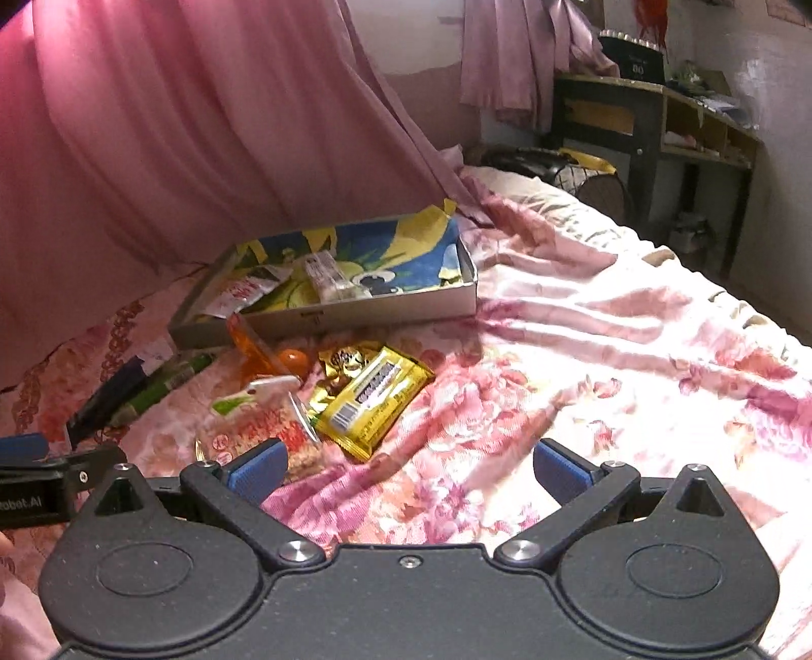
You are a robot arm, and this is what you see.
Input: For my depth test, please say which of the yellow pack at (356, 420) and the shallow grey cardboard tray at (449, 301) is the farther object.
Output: shallow grey cardboard tray
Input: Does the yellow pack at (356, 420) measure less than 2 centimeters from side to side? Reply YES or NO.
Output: NO
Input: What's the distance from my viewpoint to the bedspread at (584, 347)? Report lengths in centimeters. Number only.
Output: 36.3
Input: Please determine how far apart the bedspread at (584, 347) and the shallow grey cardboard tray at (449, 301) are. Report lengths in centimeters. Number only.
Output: 14.8
